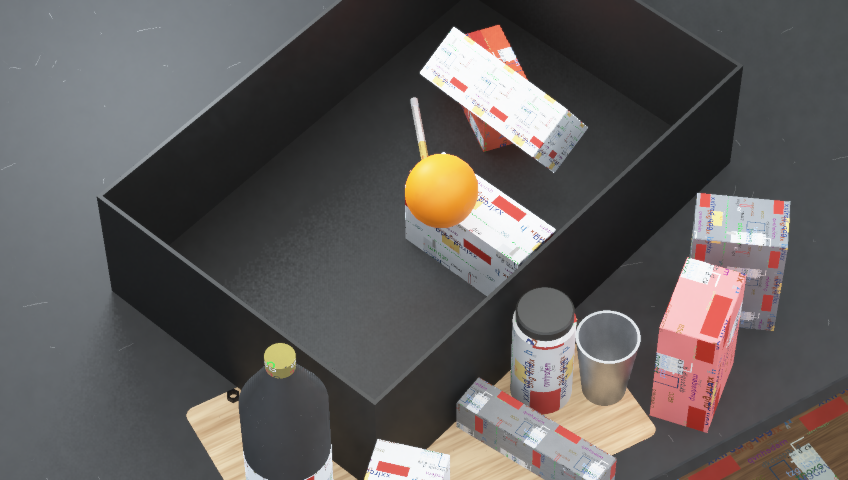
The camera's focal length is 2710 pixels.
* **the box near x=504, y=99 to the surface at x=144, y=350 dist:** 0.48 meters.
* **the jar near x=543, y=349 z-depth:** 2.81 meters.
* **distance from the pencil near x=419, y=128 to the surface at x=362, y=226:** 0.15 meters.
